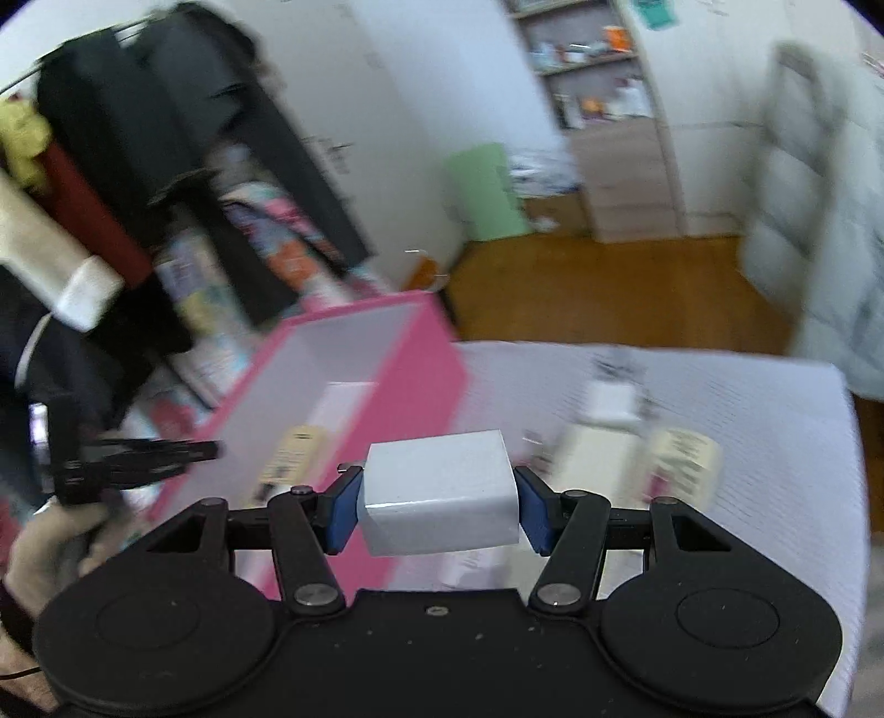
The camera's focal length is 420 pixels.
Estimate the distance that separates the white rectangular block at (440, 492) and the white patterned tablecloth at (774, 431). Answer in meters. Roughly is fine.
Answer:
Roughly 0.27 m in a straight line.
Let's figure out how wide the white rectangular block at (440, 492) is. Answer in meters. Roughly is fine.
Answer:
Something like 0.05 m.
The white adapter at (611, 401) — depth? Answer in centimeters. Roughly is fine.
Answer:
Maybe 30 cm.
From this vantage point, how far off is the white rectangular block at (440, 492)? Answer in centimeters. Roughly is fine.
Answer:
12 cm.
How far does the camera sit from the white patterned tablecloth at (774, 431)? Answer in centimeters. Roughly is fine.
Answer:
It's 23 cm away.
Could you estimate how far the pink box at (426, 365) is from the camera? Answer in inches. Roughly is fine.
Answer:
The depth is 14 in.
